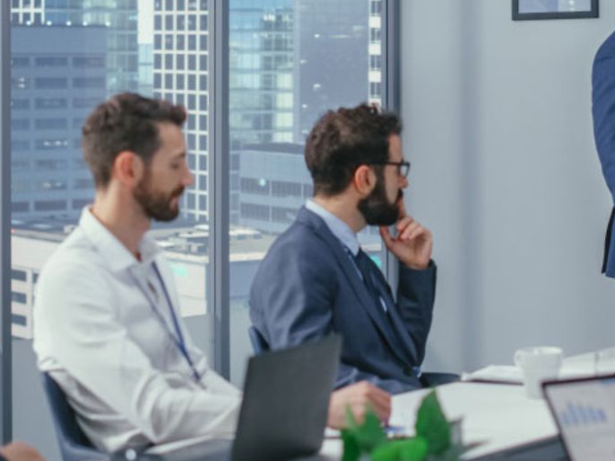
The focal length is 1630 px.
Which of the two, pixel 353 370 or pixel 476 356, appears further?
pixel 476 356

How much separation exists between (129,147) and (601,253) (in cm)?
330

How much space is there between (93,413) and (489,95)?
3579 mm

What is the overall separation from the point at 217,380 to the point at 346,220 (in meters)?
0.58

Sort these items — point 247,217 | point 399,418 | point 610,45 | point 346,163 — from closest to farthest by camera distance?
1. point 399,418
2. point 346,163
3. point 610,45
4. point 247,217

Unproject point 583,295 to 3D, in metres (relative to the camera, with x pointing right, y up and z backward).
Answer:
(1.08, -0.25, -6.32)

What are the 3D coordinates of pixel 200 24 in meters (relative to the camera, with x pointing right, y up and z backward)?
(-0.38, 0.73, -5.85)

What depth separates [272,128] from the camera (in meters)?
6.18

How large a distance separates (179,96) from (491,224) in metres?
1.46

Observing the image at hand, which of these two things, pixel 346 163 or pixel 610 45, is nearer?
pixel 346 163

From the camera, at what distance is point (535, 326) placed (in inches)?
254

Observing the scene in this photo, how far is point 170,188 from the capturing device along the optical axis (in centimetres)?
331

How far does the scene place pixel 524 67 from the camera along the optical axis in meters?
6.36

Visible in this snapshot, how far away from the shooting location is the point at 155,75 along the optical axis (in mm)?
5655

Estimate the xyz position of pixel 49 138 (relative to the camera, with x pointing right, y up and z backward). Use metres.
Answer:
(-0.82, 0.30, -5.30)

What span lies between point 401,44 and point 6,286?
2.18 meters

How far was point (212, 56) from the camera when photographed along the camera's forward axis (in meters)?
5.92

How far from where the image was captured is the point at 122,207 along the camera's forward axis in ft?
10.7

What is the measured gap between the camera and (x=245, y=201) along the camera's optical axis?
6102 millimetres

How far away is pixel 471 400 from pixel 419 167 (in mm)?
3372

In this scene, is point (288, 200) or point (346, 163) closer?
point (346, 163)

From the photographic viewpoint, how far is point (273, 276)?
11.9 feet

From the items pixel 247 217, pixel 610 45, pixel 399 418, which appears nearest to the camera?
pixel 399 418
